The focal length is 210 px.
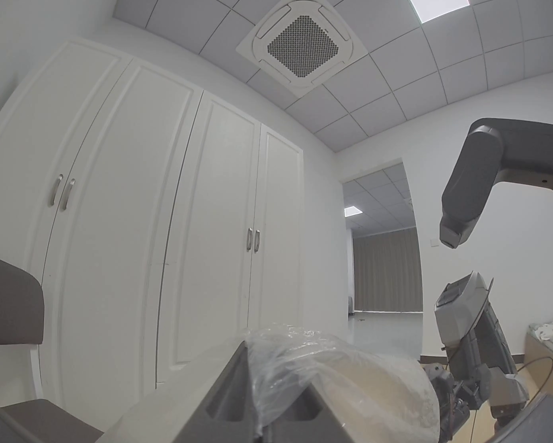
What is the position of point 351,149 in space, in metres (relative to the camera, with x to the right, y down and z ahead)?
(1.169, -1.121, 3.045)

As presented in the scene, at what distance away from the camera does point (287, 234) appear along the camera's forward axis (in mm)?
1158

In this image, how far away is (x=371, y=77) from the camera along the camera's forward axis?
6.100ft

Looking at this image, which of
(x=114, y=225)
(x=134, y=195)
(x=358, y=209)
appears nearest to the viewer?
(x=114, y=225)

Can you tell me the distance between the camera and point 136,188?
2.125 feet

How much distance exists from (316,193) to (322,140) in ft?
3.280

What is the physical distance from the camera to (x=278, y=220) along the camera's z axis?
1130mm

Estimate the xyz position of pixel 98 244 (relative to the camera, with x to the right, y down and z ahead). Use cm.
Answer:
(-57.1, 6.4, 52.1)

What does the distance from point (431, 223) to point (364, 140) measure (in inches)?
61.12

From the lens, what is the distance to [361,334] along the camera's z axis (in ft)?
11.231

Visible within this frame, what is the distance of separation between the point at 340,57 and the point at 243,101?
1074mm

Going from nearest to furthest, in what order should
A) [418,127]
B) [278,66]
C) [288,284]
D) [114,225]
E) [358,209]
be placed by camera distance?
[114,225], [288,284], [278,66], [418,127], [358,209]

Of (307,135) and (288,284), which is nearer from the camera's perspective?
(288,284)

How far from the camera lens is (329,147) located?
3.148 m

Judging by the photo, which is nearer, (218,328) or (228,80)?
(218,328)

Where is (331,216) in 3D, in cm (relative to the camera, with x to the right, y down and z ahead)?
(72.3, -7.5, 268.5)

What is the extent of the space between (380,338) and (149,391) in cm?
354.2

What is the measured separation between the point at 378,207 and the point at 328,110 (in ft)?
11.587

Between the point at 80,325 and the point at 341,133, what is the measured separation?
10.660 feet

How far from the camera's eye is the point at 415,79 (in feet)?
5.777

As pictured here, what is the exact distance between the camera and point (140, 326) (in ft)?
1.811

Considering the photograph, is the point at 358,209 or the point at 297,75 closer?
the point at 297,75

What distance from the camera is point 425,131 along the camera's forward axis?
7.137 ft
